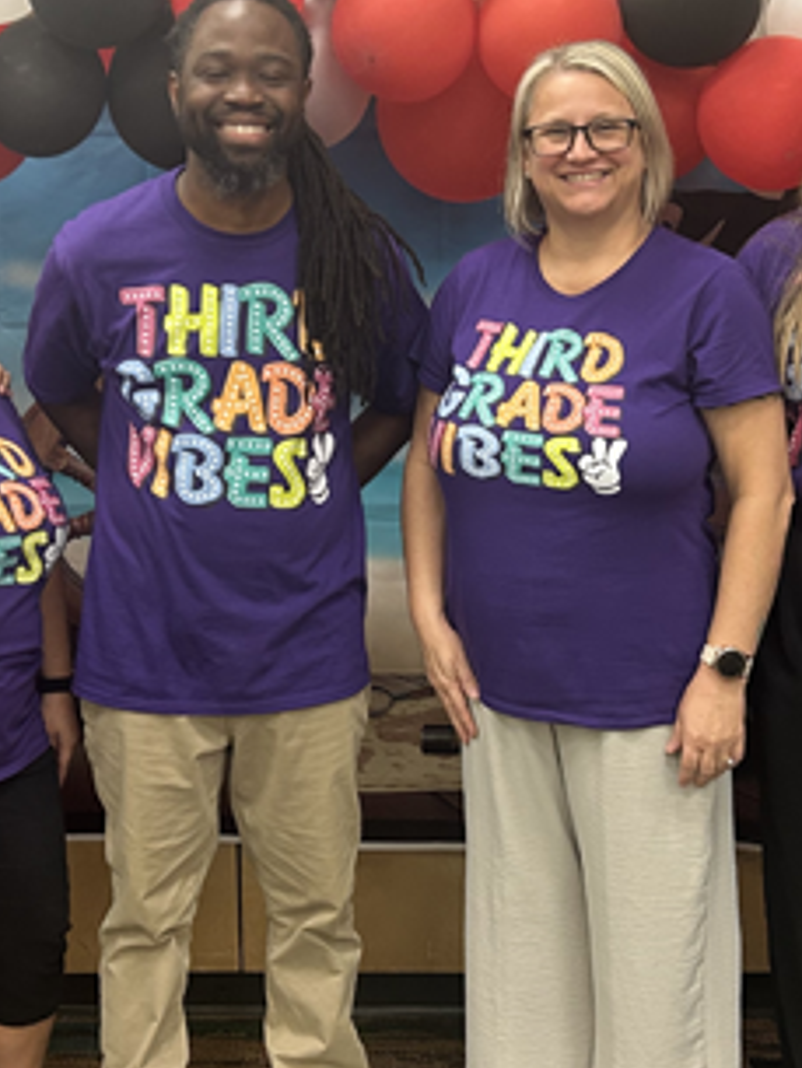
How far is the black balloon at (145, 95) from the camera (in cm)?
225.6
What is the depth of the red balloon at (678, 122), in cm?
232.2
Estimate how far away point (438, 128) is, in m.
2.381
